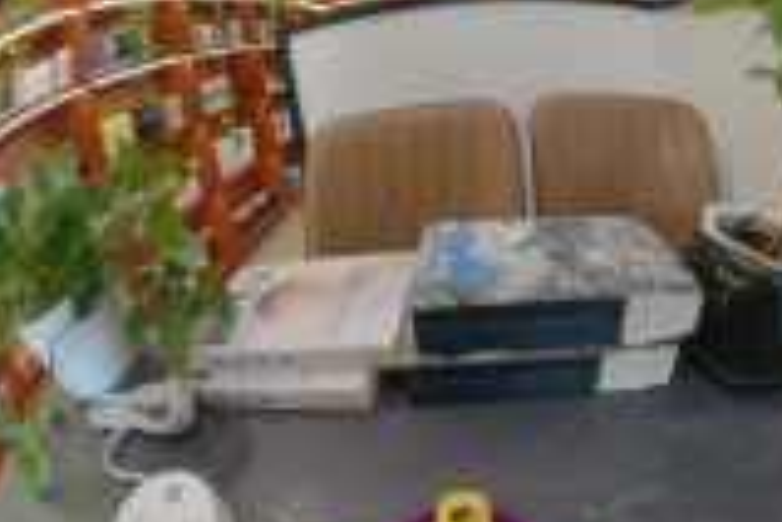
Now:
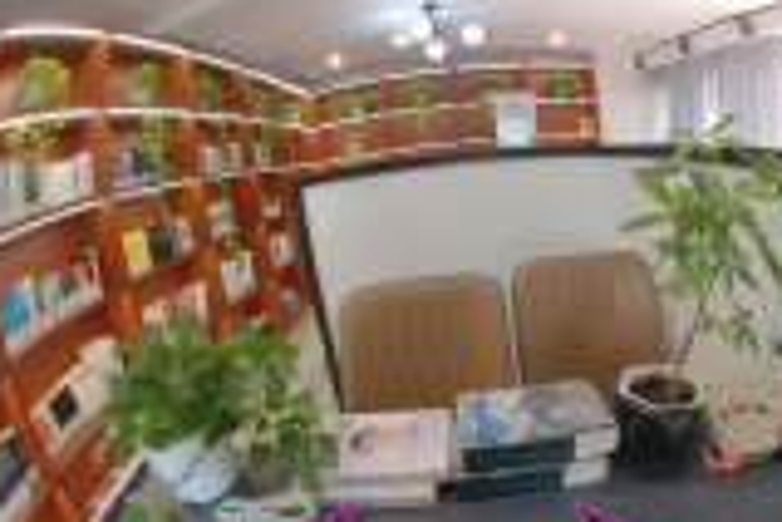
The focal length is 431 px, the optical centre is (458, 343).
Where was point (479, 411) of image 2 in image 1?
[458, 247]
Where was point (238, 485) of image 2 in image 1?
[130, 375]
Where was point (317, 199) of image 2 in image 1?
[305, 45]
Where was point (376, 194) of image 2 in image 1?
[372, 35]
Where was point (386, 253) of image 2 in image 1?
[382, 100]
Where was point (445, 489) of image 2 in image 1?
[388, 383]
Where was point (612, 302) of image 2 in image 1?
[658, 157]
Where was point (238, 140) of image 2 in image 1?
[238, 17]
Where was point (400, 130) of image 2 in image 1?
hidden
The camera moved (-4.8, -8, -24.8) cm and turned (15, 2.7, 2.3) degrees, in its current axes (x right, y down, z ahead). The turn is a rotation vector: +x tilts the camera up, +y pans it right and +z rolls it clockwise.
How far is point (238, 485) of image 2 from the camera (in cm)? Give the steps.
Same point in image 1: (130, 375)
Lens distortion: too large to triangulate
Depth ≈ 60.6 cm
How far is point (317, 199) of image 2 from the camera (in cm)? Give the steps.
Same point in image 1: (305, 45)
Lens distortion: too large to triangulate
Depth ≈ 145.8 cm
